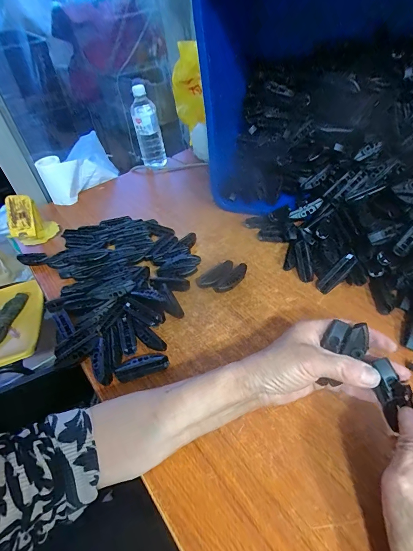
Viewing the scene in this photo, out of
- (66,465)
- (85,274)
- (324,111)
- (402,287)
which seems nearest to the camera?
(66,465)

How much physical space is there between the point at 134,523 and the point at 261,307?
1.077 feet

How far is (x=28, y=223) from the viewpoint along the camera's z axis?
0.659 metres

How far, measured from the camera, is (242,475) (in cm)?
31.4

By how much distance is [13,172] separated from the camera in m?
0.779

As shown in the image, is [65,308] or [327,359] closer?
[327,359]

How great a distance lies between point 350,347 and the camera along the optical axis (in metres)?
0.296

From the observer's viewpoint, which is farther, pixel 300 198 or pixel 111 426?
pixel 300 198

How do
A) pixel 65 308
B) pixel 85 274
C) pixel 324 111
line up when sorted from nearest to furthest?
1. pixel 65 308
2. pixel 85 274
3. pixel 324 111

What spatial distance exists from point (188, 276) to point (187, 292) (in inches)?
1.26

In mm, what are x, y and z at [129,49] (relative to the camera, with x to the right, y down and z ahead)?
(-448, -1314, 1767)

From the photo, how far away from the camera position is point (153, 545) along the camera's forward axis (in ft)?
1.224

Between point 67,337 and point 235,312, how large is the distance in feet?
0.837

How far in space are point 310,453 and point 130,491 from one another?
240mm

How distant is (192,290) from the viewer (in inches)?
20.77

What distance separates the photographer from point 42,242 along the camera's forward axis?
0.691 metres

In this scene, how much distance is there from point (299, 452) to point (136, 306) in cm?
29.1

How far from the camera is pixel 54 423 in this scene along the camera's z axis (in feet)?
1.016

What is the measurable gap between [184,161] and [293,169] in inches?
16.10

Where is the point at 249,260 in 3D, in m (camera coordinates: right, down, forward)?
(0.080, -0.028, 0.562)

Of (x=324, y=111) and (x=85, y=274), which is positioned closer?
(x=85, y=274)

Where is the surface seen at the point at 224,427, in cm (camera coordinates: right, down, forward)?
(2.1, 17.4, 34.8)

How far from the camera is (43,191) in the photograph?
0.816 meters
